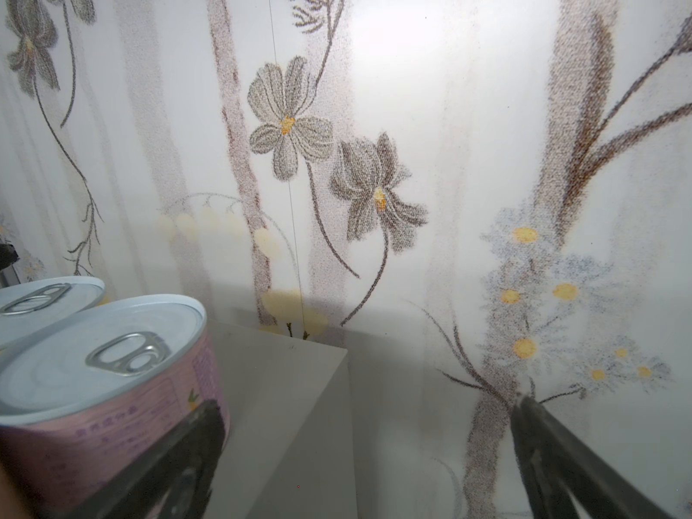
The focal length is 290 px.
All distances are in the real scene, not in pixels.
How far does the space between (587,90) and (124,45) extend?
43.8cm

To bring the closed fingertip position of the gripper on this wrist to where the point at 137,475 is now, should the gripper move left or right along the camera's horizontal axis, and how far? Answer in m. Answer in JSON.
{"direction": "left", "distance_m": 0.053}

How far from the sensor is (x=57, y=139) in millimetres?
417

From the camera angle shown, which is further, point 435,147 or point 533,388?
point 533,388

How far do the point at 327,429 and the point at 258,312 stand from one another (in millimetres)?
215

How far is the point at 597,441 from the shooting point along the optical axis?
0.255 m

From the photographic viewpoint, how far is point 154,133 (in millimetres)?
351

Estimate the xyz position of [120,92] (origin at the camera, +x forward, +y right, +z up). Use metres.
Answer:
(0.349, -0.256, 0.180)

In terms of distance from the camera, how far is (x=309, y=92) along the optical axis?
0.860 feet

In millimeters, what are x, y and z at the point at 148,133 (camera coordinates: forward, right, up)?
(354, -228, 138)

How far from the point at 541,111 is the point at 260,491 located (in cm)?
26.9

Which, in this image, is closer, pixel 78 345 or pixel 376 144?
pixel 78 345

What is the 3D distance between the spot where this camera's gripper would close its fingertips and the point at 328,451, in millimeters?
122

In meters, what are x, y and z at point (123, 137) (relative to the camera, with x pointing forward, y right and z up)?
(0.372, -0.268, 0.139)

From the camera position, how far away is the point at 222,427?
0.345 ft

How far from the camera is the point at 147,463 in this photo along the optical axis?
75mm

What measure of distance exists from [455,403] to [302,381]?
19.4 centimetres

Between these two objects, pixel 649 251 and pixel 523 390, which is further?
pixel 523 390

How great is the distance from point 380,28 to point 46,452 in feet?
0.930

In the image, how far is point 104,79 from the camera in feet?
1.157

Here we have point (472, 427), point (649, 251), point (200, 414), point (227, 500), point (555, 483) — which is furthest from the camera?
point (472, 427)

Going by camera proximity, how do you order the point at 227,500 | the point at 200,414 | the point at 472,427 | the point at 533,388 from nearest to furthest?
1. the point at 200,414
2. the point at 227,500
3. the point at 533,388
4. the point at 472,427

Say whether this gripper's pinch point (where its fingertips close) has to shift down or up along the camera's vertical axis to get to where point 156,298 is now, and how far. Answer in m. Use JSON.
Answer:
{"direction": "up", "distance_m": 0.028}

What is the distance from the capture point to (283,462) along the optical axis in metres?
0.146

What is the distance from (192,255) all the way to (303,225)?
176 mm

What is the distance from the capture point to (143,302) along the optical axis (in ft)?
0.532

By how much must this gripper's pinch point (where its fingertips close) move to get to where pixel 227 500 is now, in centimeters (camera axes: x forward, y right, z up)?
(3.6, -5.6, -4.8)
